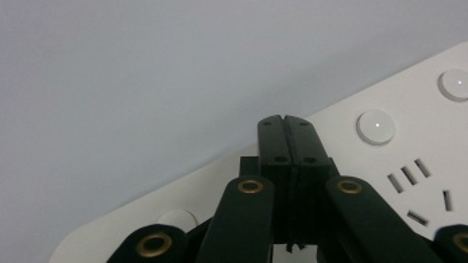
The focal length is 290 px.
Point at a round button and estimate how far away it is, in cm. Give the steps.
Location: (375, 124)
Endpoints: (363, 114), (388, 140)
Size in the image = √((388 − 363)² + (140 − 114)²) = 36 px
Physical size ≈ 1.4 cm
Depth = focal length × physical size ÷ size in the image = 290 × 1.4 ÷ 36 = 11.3 cm
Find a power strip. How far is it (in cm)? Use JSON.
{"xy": [439, 134], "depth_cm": 11.3}
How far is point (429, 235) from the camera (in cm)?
10.1
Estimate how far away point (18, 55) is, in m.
0.162
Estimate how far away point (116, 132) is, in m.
0.147
